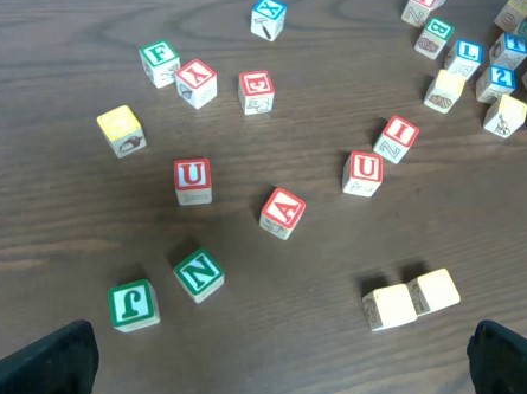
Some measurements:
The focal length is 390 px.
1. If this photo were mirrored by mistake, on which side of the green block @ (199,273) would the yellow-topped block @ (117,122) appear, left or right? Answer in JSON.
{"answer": "right"}
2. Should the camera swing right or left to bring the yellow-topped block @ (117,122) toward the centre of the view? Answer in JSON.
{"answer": "left"}
